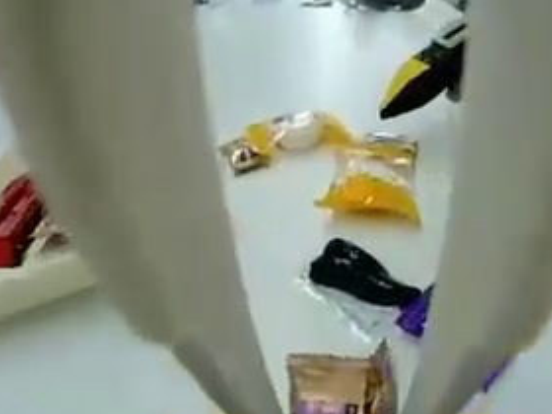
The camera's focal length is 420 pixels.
[request] What's the distance to point (389, 267) from the camera position? Answer in cm. Round it.
[reply] 18
[request] What's the distance to point (363, 345) from the camera position? Answer in cm. Round it.
[reply] 15
[request] What's the distance to point (221, 85) from the camera position? Answer in cm. Round it.
[reply] 44
